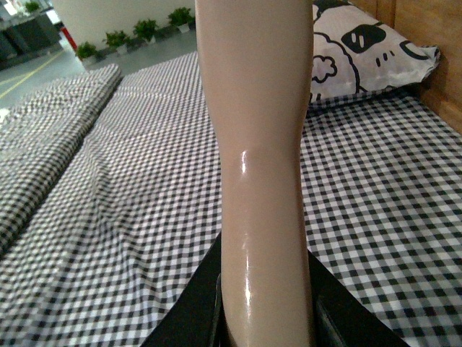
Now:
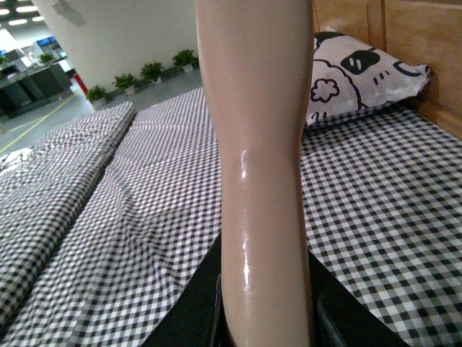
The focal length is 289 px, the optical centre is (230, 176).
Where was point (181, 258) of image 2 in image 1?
[152, 247]
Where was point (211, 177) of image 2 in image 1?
[193, 157]
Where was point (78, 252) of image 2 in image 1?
[47, 231]
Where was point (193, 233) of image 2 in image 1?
[167, 219]
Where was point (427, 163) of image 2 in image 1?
[423, 161]
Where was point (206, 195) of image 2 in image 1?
[185, 177]
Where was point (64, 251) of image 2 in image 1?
[33, 229]
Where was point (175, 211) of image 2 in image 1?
[150, 193]
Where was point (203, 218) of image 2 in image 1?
[179, 204]
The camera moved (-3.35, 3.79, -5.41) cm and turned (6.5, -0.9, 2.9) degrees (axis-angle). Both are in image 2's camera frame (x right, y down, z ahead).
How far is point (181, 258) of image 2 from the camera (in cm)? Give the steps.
Match in image 1: (152, 247)
Lens distortion: small
With the camera's turn undone = (152, 247) rotated by (-6.5, 0.9, -2.9) degrees = (159, 286)
Parallax in y = 286 − 258 = 28 px
Pixels from centre = 286 − 176 = 110 px
Depth = (focal length × move down − pixels from centre × move ahead) / parallax = (289 × 3.79 − 110 × (-5.41)) / 28 = (1095.31 − (-595.1)) / 28 = 1690.41 / 28 = 60.4 cm
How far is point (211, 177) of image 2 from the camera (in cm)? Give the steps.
Match in image 1: (193, 157)
Lens distortion: small
With the camera's turn undone = (193, 157) rotated by (-6.5, 0.9, -2.9) degrees = (198, 192)
Parallax in y = 192 − 177 = 15 px
Pixels from centre = 192 − 176 = 16 px
Depth = (focal length × move down − pixels from centre × move ahead) / parallax = (289 × 3.79 − 16 × (-5.41)) / 15 = (1095.31 − (-86.56)) / 15 = 1181.87 / 15 = 78.8 cm
